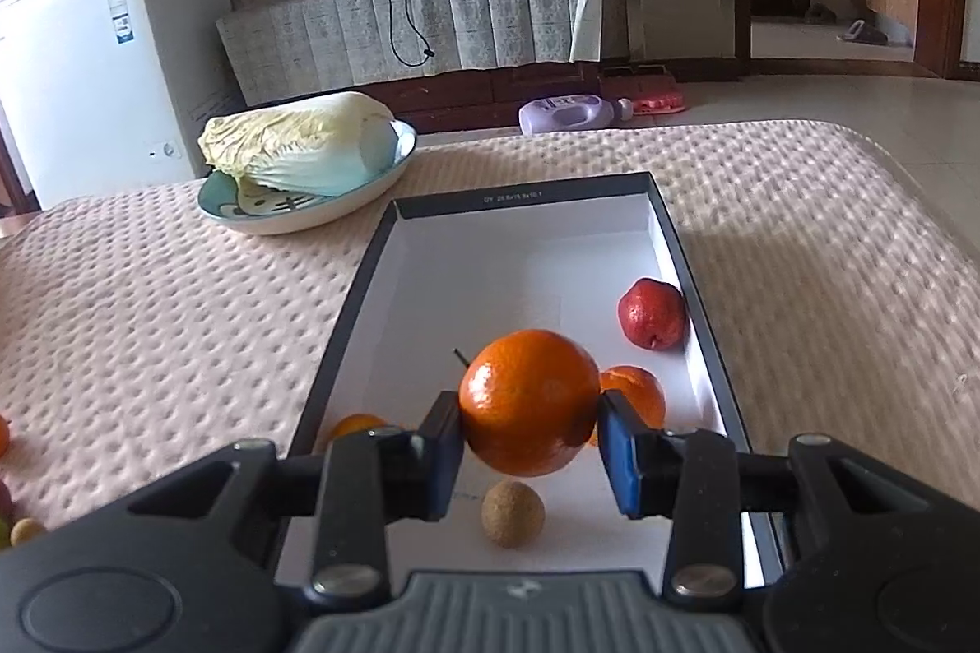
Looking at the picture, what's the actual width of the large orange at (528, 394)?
My estimate is 3.0 cm.
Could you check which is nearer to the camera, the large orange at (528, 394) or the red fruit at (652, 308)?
That would be the large orange.
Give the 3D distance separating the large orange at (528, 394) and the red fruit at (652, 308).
Straight line: 17.4 cm.
